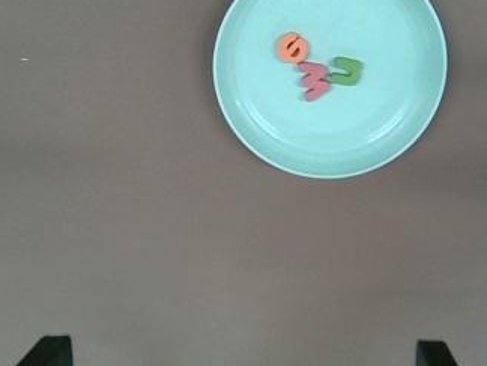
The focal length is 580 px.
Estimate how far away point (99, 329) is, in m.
0.629
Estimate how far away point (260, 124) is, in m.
0.527
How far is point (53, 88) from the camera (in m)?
0.530
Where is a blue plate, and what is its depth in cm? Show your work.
Pixel: (355, 9)
Edges: (214, 64), (445, 64)
Size in the image = 445 - 214 = 231 px
True size ~ 19.7 cm
Distance from the camera = focal length * true size / size in the image = 580 * 19.7 / 231 = 49.5 cm
